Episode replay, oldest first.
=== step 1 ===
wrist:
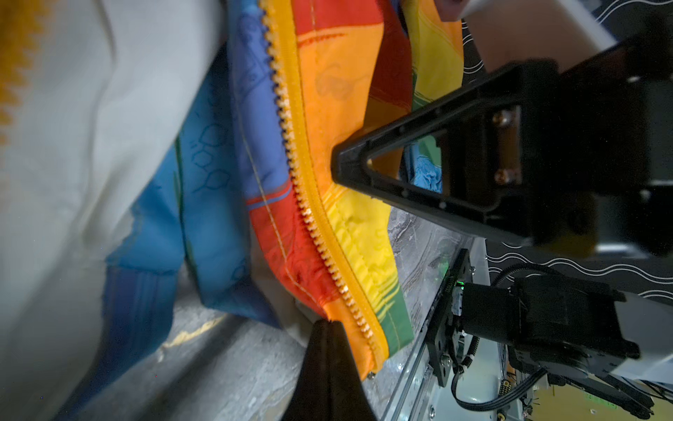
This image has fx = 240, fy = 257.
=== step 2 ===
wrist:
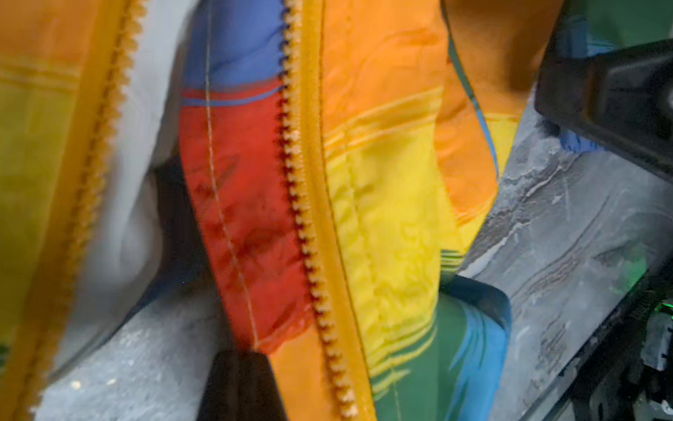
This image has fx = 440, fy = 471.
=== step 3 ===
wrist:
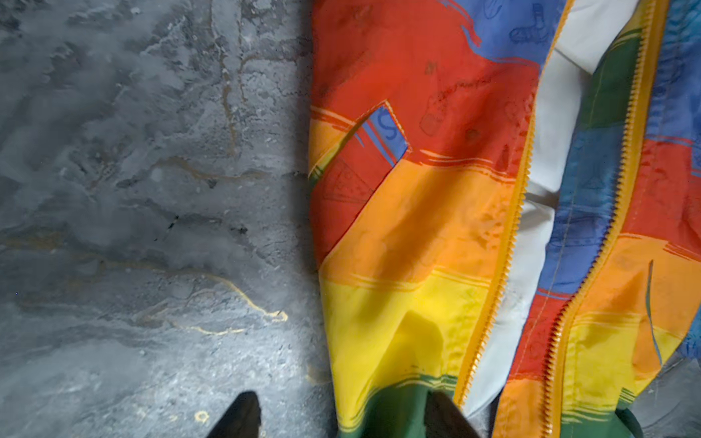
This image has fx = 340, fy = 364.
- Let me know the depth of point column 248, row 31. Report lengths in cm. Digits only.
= 15.0
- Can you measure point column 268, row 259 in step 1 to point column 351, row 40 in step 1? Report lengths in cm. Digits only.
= 8.1
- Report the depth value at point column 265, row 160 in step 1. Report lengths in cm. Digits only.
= 7.5
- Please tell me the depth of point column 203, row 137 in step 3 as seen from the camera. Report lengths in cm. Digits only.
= 14.5
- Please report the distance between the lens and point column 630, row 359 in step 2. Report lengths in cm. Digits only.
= 34.5
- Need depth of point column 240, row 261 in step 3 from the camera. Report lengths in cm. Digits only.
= 15.4
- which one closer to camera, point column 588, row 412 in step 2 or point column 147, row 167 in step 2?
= point column 147, row 167 in step 2
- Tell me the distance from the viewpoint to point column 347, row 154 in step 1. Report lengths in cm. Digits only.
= 9.4
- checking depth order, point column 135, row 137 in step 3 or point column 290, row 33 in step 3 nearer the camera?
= point column 135, row 137 in step 3
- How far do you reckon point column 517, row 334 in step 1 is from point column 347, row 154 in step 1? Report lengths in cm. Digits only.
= 31.2
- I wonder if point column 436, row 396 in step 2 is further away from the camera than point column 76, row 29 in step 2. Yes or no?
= Yes
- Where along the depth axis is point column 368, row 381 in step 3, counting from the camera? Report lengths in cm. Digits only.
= 15.4
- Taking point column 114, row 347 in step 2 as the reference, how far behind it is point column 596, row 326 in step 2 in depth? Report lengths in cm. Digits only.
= 21.3
